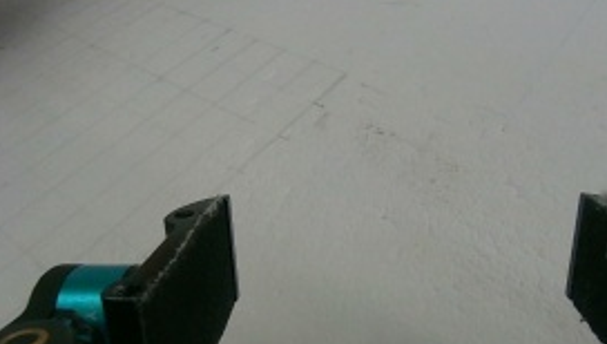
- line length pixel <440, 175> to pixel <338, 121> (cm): 5.2
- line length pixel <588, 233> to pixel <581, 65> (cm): 14.9
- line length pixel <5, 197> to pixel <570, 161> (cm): 22.1
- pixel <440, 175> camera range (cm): 17.8
